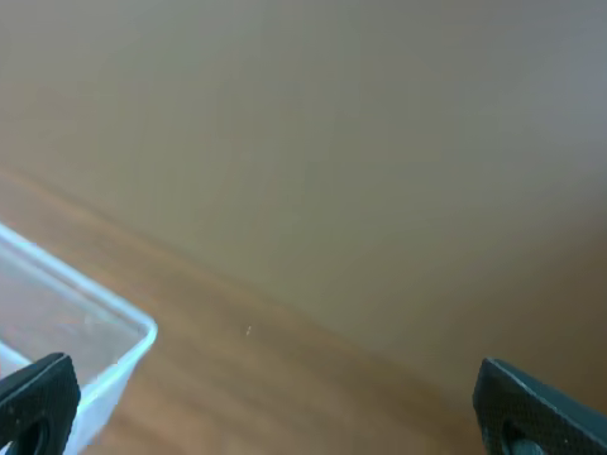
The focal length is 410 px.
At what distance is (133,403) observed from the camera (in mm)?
360

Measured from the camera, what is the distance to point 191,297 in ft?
1.862

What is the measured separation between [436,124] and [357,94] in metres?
0.117

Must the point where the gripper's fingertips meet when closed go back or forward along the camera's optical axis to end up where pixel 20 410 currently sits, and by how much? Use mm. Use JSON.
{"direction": "back", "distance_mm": 24}

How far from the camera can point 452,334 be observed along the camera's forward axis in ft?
2.112

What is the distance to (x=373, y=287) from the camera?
2.104ft

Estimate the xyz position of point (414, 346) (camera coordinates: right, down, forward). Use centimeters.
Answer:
(17.3, 18.8, 65.6)

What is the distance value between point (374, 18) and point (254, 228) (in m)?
0.341

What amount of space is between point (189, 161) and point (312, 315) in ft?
1.030

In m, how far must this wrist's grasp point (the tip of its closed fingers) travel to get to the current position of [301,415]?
0.399

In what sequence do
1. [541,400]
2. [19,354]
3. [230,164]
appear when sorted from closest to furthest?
[541,400], [19,354], [230,164]

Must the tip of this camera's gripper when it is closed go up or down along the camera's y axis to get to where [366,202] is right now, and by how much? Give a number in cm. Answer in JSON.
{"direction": "up", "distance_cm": 7.1}

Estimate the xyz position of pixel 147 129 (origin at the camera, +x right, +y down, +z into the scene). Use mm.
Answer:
(-245, -154, 626)

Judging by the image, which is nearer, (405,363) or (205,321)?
(205,321)

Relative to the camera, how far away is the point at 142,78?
1.997 ft

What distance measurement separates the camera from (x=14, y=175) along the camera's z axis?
0.653 metres

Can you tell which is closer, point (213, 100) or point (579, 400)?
point (213, 100)

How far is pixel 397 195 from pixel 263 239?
0.699 ft

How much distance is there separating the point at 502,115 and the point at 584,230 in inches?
7.74

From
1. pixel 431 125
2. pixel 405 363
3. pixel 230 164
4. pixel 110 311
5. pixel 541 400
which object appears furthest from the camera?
pixel 405 363

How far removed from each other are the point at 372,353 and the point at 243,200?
320 mm

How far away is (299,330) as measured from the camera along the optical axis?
627mm

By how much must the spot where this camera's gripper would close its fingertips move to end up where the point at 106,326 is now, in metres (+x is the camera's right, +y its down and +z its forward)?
(-0.152, 0.046, 0.225)

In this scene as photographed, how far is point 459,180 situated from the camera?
589 millimetres

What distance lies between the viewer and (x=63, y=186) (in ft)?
2.184

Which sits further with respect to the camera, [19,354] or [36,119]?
[36,119]

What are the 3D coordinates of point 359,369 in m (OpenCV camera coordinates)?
(0.081, 0.208, 0.606)
